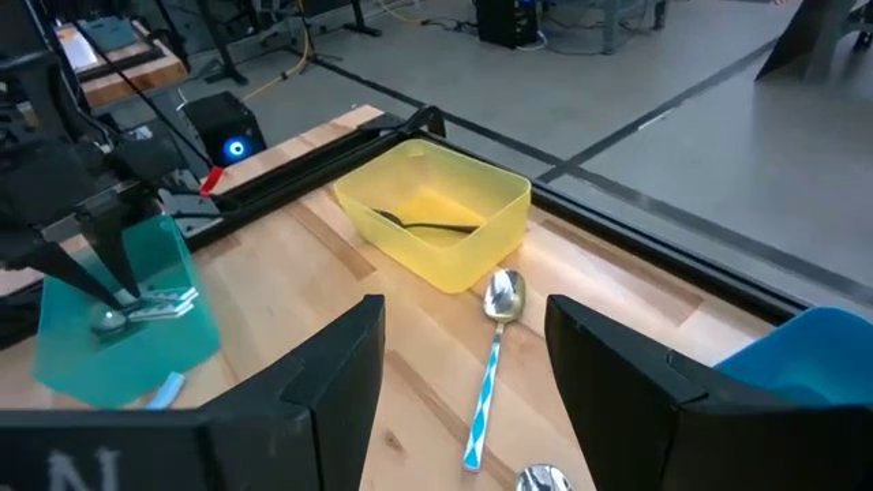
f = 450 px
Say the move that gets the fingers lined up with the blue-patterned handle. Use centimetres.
2.2 cm right and 17.1 cm down
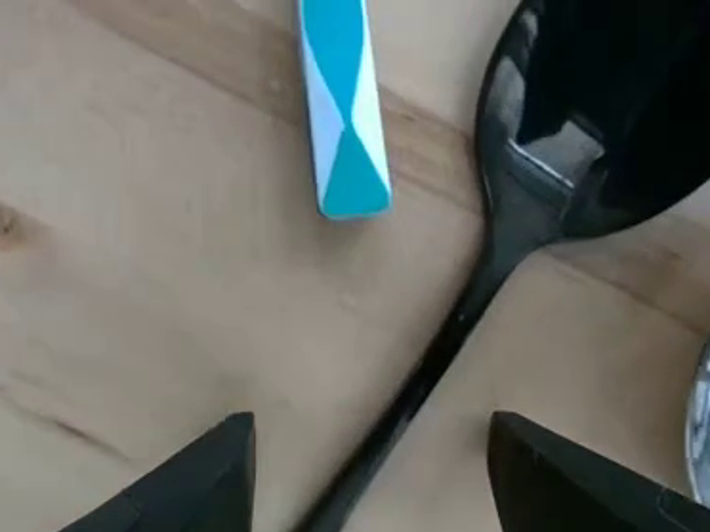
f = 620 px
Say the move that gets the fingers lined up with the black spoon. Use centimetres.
3.6 cm right and 5.9 cm up
